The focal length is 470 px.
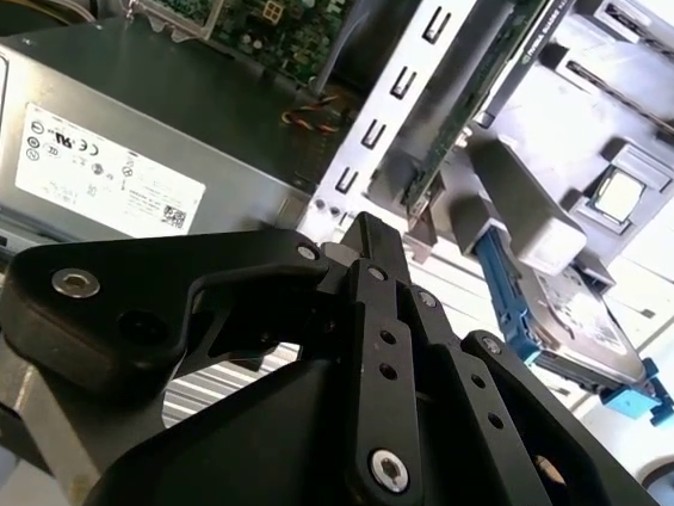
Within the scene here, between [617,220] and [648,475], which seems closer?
[617,220]

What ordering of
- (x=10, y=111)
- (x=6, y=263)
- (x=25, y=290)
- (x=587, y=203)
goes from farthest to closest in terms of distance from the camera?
(x=587, y=203), (x=6, y=263), (x=10, y=111), (x=25, y=290)

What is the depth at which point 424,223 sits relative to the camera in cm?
29.2

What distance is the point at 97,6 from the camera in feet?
1.012

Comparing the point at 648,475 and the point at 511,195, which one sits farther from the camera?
the point at 648,475

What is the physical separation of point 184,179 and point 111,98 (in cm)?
4.3

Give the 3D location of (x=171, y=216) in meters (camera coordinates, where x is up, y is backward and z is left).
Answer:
(0.017, -0.223, 0.077)

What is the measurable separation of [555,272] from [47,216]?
0.838ft

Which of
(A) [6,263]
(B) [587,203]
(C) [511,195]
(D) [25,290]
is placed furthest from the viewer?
(B) [587,203]

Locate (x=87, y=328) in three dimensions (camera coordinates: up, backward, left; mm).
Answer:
(-10, -66, 34)

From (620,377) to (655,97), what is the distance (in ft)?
0.660

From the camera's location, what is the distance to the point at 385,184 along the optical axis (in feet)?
1.233

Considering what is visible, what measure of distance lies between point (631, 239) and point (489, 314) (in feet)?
0.448

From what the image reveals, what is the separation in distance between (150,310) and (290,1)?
281 millimetres

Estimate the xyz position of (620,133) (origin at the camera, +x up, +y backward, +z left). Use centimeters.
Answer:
(8.9, -34.0, -21.1)

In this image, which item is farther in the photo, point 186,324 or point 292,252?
point 292,252

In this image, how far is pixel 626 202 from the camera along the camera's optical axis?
1.179 feet

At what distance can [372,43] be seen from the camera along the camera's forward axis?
18.1cm

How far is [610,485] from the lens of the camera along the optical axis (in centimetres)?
8.2

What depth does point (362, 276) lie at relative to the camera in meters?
0.112

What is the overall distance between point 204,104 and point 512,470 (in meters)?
0.220

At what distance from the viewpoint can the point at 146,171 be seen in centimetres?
21.2

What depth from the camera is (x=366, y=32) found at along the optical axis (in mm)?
179
